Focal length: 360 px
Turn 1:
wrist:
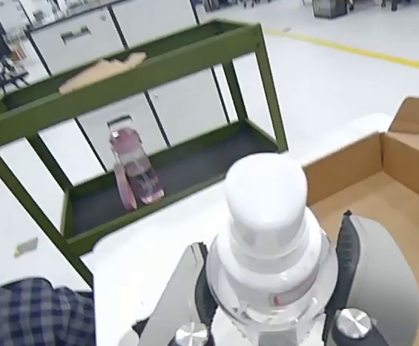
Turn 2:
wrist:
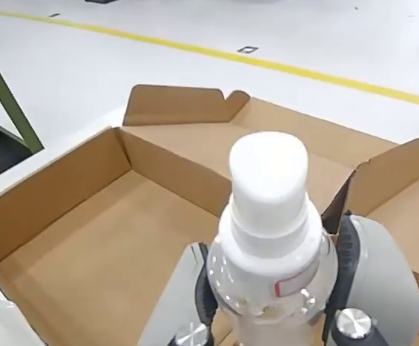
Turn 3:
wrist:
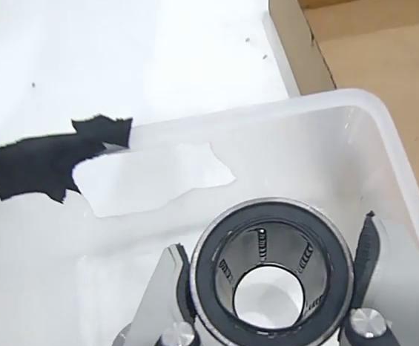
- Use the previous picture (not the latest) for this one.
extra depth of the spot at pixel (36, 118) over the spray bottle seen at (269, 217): 2.29 meters
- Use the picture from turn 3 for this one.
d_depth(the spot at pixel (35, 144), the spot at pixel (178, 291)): 0.06 meters
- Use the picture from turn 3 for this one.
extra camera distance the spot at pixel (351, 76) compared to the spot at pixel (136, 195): 0.08 meters
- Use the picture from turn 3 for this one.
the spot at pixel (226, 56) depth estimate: 0.32 meters
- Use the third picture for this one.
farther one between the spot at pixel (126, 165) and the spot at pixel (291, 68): the spot at pixel (291, 68)
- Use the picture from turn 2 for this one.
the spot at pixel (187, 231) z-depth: 0.42 meters
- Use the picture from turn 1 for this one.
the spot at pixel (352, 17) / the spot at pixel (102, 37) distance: 3.68 meters
